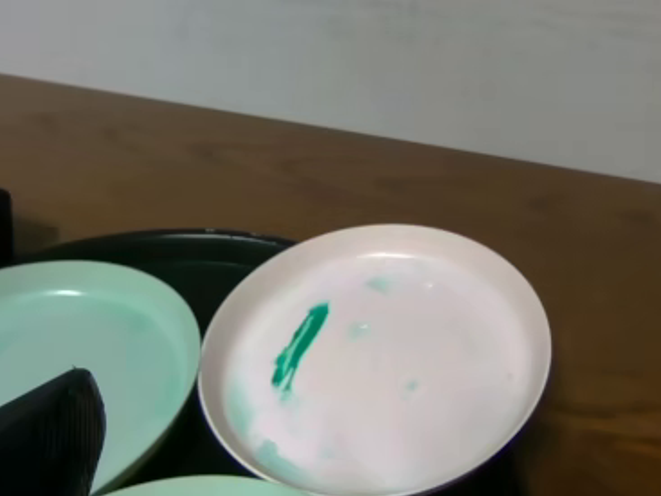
The plate at (375, 356) lies ahead of the gripper tips, along the gripper axis, by 19 centimetres.
